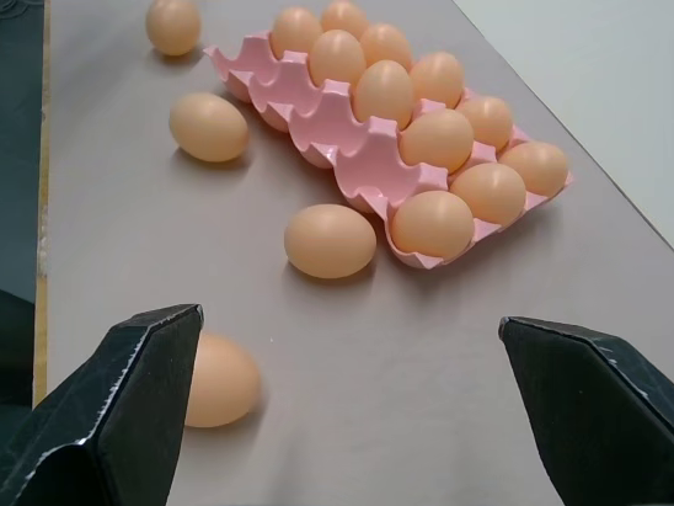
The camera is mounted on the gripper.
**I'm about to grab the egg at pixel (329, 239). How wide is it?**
4.7 centimeters.

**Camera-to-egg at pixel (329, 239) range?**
24.0 centimeters.

